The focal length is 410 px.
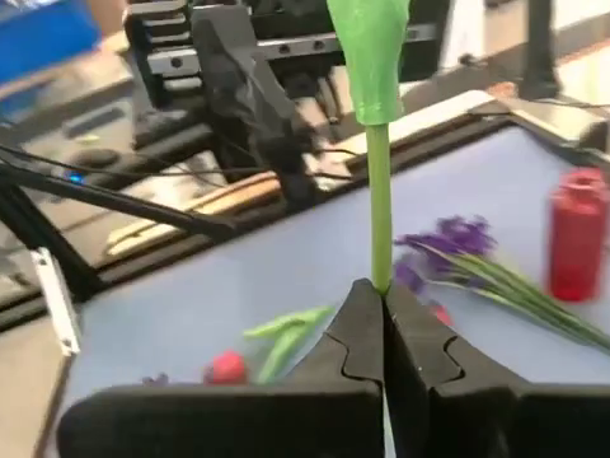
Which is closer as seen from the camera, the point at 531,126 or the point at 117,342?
the point at 117,342

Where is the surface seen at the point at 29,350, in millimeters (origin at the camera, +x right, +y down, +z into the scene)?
(-385, 171, 611)

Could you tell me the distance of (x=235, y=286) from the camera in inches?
22.69

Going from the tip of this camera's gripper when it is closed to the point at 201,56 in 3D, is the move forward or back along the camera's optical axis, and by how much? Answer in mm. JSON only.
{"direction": "forward", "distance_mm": 125}

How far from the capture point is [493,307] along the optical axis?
0.413 meters

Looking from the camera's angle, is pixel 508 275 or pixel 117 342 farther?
pixel 117 342

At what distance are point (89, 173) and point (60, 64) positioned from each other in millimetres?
1380

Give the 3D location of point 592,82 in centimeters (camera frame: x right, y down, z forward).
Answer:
(185.0, -94.6, 248.2)

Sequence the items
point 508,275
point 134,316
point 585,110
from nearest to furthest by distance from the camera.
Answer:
point 508,275 < point 134,316 < point 585,110

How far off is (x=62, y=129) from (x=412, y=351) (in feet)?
4.790

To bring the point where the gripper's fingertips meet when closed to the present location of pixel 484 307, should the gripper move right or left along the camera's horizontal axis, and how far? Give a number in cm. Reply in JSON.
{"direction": "right", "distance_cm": 16.9}

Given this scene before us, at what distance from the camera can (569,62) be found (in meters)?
2.781

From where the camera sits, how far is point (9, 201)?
558 millimetres

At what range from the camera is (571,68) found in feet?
8.882

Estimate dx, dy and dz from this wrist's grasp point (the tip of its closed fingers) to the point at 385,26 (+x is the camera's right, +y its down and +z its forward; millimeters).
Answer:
(-3, -62, -22)

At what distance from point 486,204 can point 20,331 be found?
27.83 inches

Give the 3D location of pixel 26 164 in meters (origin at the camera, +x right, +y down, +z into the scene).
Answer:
(-0.348, -0.081, 0.547)

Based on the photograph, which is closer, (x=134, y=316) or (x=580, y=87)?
(x=134, y=316)

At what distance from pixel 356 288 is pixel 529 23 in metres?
2.913

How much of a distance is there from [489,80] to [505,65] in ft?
0.921

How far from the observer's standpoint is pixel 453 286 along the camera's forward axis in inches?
17.74

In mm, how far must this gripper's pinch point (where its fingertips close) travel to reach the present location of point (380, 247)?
15

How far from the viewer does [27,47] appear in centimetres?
185.8

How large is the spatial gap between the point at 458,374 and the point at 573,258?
0.372 metres

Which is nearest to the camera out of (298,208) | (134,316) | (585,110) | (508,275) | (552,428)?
(552,428)

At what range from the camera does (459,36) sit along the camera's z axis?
10.619 ft

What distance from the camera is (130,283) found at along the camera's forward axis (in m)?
0.667
